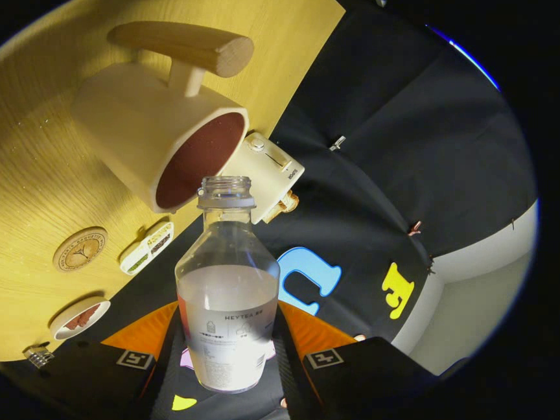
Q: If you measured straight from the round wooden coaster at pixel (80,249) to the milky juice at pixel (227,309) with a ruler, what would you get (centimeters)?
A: 22.8 centimeters
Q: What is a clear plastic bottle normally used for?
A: Holding drinks or other liquids
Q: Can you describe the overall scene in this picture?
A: A gripper with orange and black fingers holds a clear, uncapped bottle partly filled with a pale liquid. Beside it, a cream mug-like vessel with a wooden handle and a reddish-brown inside sits on a yellow wood-grain surface, along with a few small items. Black cloth covers much of the rest of the view, with blue and yellow letter-like shapes on it.
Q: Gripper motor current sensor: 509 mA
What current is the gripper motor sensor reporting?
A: The gripper motor sensor is reporting 509 mA.
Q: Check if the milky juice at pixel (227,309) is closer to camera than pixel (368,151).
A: yes
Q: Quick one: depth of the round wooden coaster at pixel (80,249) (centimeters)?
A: 16.9 centimeters
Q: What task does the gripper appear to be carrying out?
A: Holding a bottle, perhaps to pour
